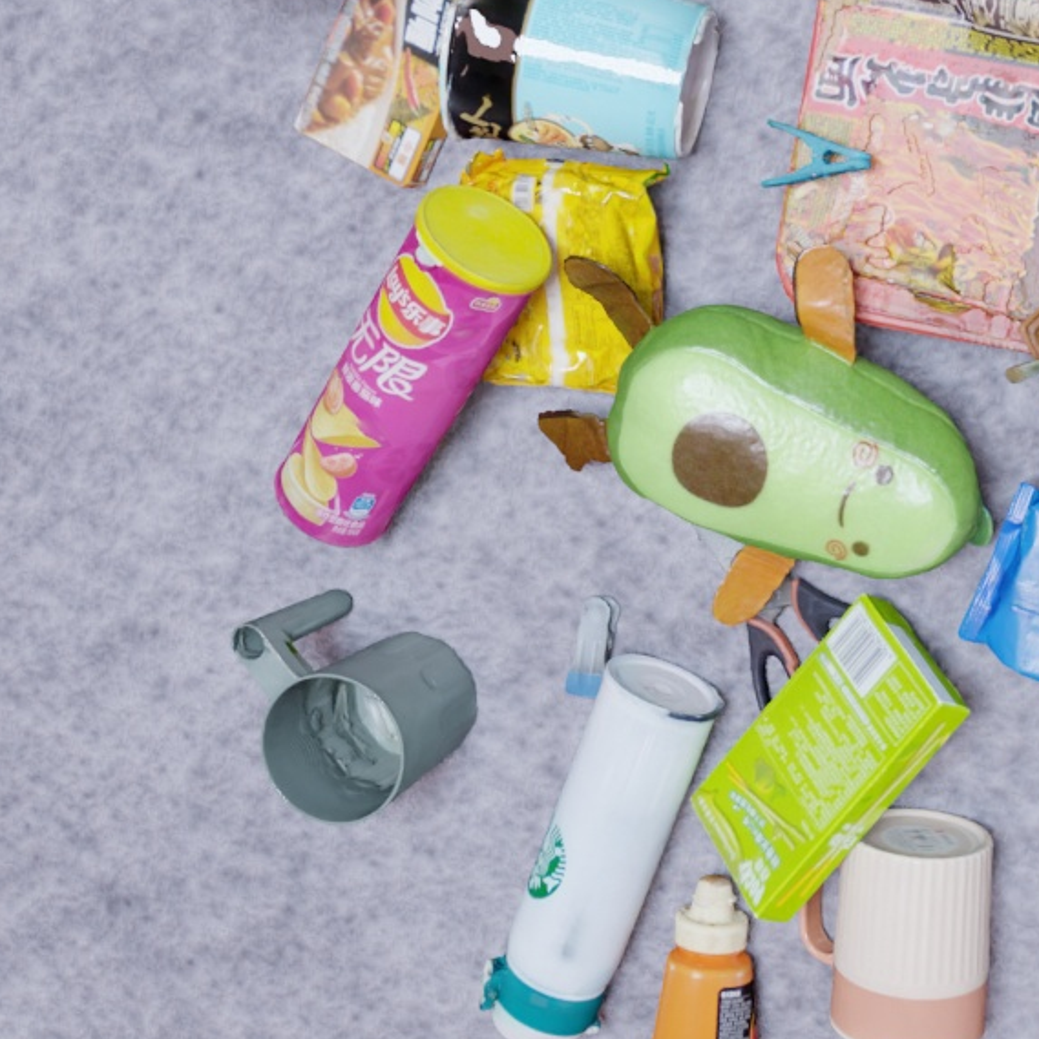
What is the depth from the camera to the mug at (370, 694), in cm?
92.8
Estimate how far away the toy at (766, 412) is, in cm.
83.6
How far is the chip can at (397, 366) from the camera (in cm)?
87.6
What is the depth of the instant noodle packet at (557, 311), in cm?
88.6
